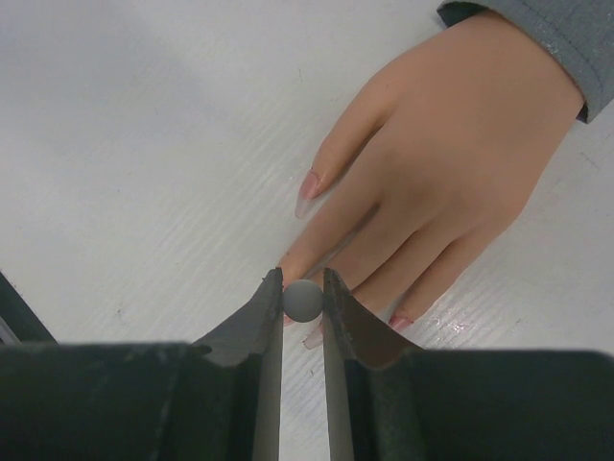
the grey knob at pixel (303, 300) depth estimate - 13.3 cm
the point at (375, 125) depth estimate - 16.6 cm
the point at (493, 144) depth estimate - 14.2 cm
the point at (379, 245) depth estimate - 16.0 cm
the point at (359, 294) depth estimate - 17.4 cm
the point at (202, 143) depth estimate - 20.5 cm
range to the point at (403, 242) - 15.9 cm
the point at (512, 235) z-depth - 17.4 cm
